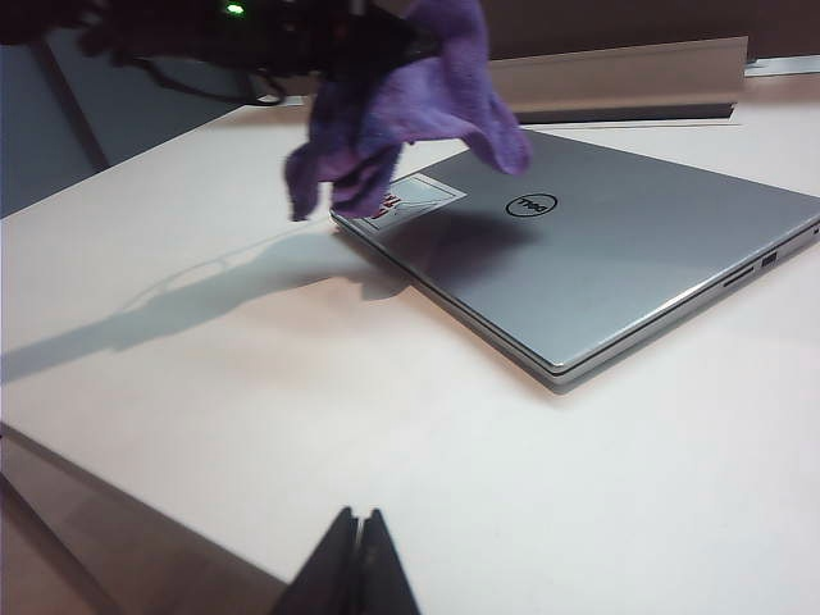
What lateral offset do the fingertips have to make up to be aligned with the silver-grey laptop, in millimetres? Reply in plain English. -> That's 100 millimeters right.
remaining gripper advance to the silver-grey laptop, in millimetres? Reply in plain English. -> 273 millimeters forward.
